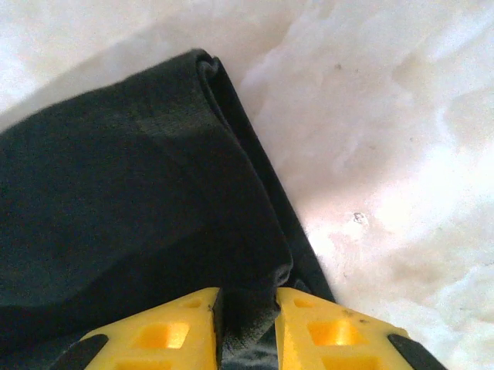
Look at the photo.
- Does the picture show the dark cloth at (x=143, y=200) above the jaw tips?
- yes
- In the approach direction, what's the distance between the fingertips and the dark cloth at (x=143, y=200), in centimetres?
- 4.1 cm
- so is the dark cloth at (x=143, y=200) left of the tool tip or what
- yes
